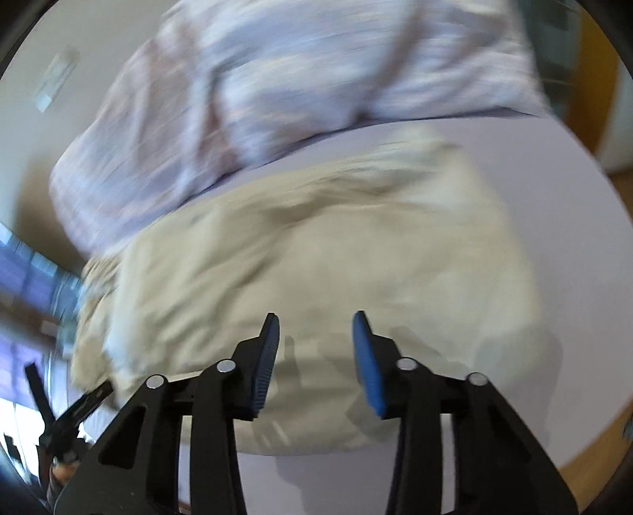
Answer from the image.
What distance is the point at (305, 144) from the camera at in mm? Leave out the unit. 321
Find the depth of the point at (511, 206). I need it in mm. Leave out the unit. 163
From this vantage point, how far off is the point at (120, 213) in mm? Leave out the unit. 400
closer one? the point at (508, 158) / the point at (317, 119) point at (508, 158)
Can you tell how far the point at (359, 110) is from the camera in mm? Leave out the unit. 306
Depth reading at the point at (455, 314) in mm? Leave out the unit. 144
